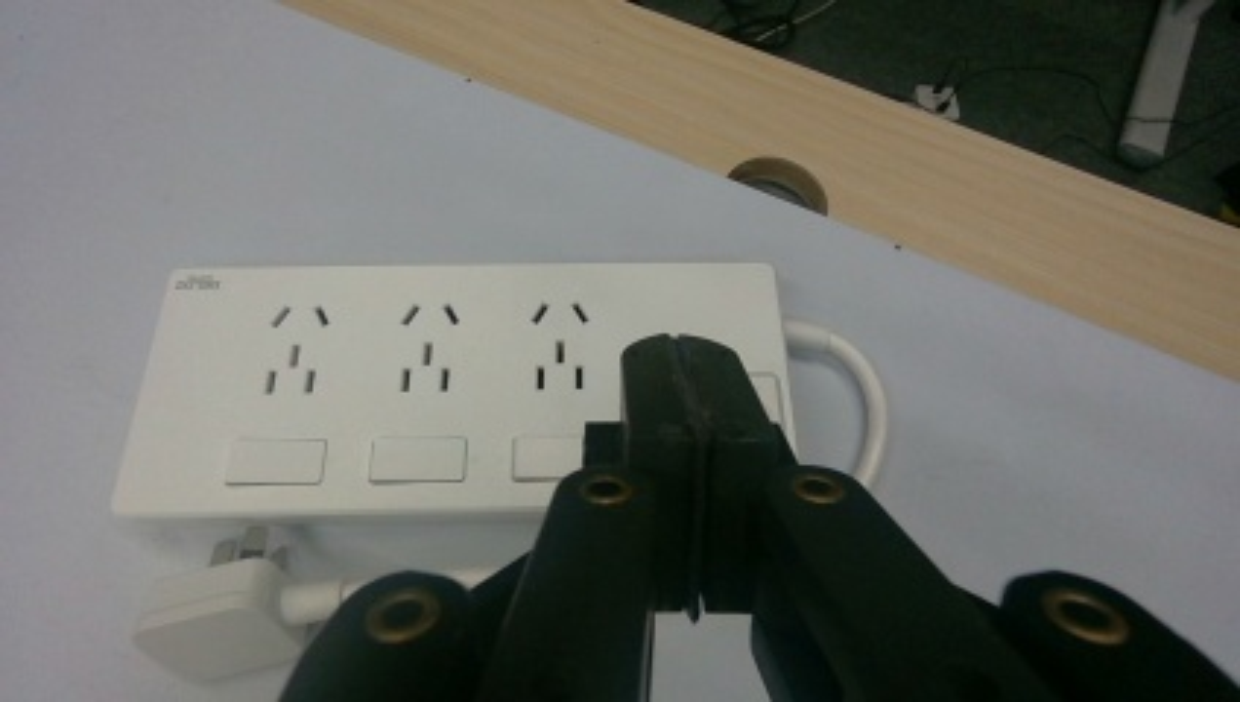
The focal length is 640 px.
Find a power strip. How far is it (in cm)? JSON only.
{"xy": [364, 390], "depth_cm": 20.6}
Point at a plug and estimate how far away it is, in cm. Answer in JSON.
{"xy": [226, 621], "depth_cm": 17.3}
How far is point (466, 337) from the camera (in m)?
0.214
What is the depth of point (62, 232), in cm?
25.4
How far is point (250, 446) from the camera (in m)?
0.198
